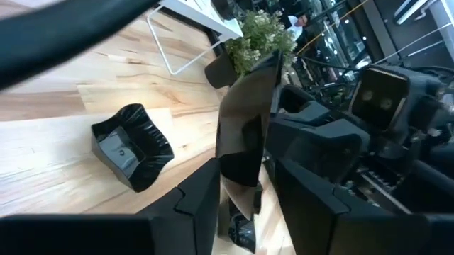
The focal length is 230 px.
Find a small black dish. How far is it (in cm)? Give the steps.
Pixel: (131, 147)
Edges: (110, 118), (154, 180)
Span in pixels = √((154 - 110)² + (180 - 118)²) = 76 px
True span ≈ 8.9 cm
Distance from the camera = focal length · true span / span in pixels = 230 · 8.9 / 76 = 26.9 cm
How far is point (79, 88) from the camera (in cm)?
27.4
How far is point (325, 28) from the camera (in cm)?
402.2
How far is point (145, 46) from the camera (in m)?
0.419
